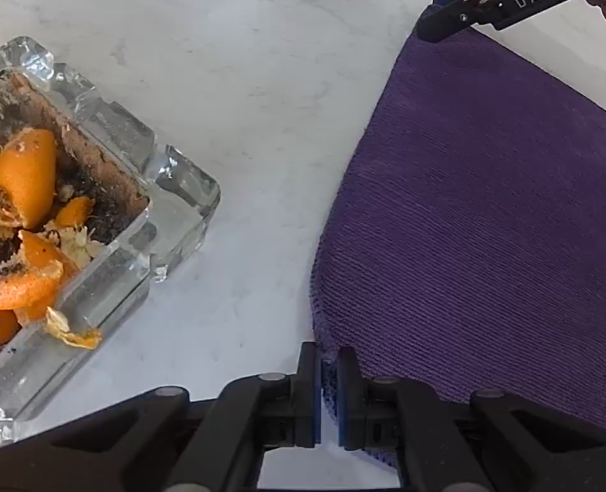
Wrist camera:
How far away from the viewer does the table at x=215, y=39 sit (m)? 0.251 m
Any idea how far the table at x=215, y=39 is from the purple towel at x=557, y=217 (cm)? 21.6 cm
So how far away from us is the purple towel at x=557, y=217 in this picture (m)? 0.230 m
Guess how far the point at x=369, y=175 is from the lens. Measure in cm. 21.6 cm
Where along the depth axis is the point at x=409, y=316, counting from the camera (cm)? 18.4 cm
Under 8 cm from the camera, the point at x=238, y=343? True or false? false
